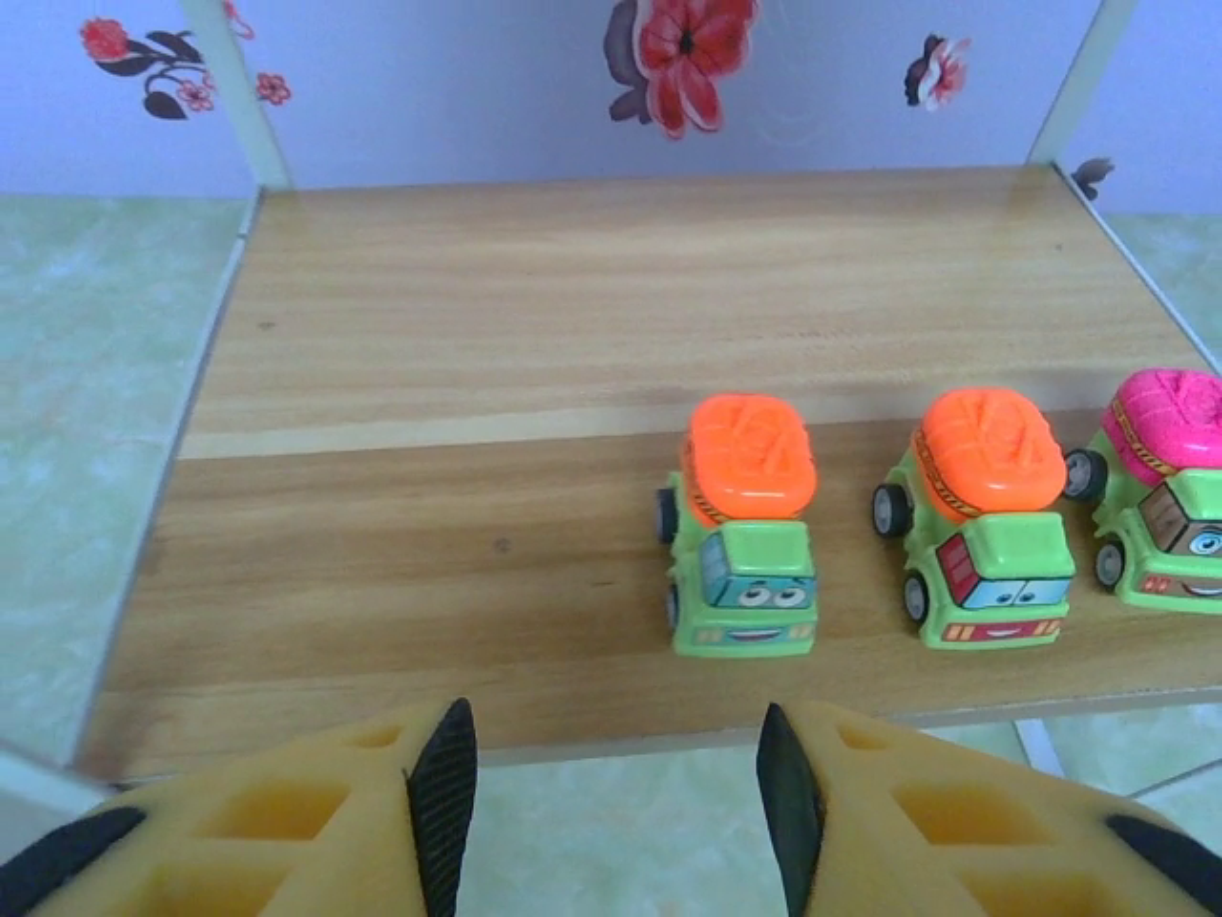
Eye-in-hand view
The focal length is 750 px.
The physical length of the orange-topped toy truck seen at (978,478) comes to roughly 5.5 centimeters.
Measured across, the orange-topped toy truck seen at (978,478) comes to 3.8 centimeters.
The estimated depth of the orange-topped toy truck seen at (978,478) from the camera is 14.9 centimeters.
